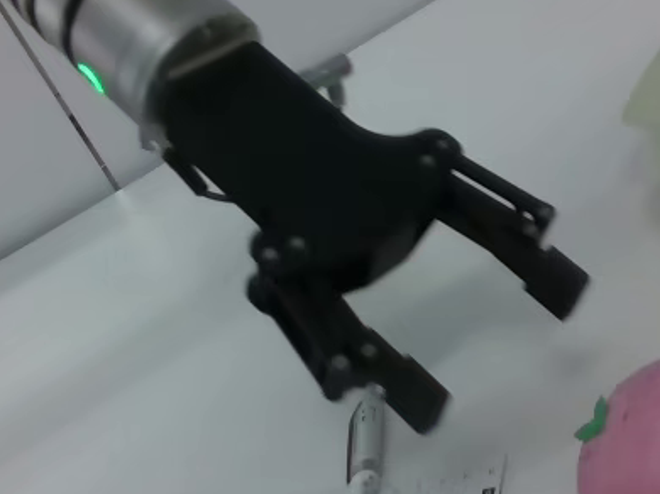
depth offset the spot at (608, 144) relative to the spot at (322, 444) = 111 mm
depth offset the spot at (547, 151) relative to the spot at (313, 389) = 95 mm
depth offset the spot at (395, 115) relative to the spot at (386, 208) = 387 mm
the spot at (383, 439) depth from viewpoint = 437 mm
